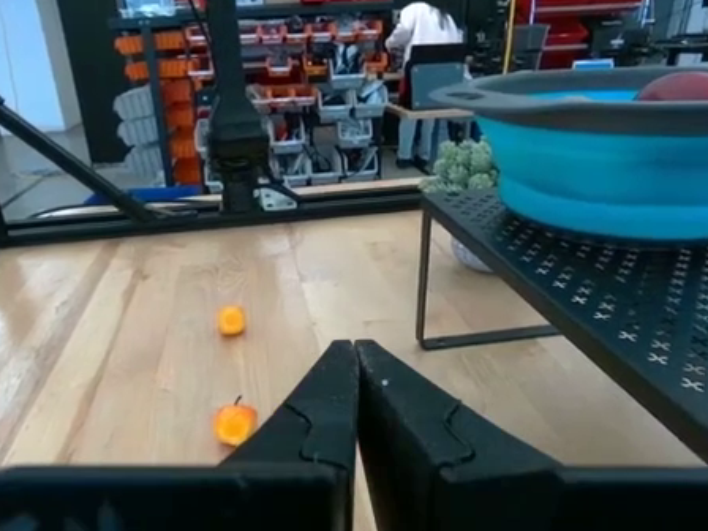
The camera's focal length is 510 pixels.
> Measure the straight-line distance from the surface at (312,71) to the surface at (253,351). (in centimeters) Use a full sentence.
The distance separating the surface at (312,71) and the surface at (253,351) is roughly 212.4 cm.
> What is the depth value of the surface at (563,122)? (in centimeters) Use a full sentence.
Along the camera's viewing axis, the surface at (563,122) is 25.3 cm out.
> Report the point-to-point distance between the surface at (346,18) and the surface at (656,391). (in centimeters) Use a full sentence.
Measured point to point, the surface at (346,18) and the surface at (656,391) are 244.6 cm apart.
